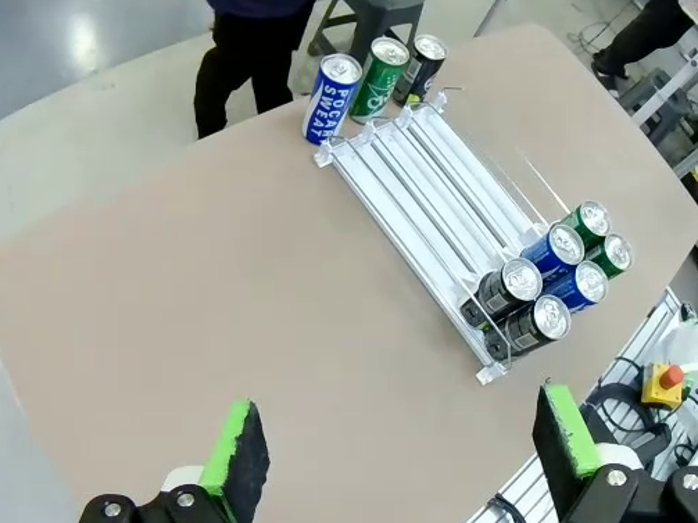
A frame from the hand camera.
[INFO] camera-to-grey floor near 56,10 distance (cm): 175.7
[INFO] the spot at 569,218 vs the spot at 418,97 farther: spot at 418,97
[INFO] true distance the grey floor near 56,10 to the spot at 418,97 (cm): 193.3
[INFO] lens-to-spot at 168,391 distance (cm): 51.2
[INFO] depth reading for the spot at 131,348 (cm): 51.8
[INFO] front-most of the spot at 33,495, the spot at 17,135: spot at 33,495
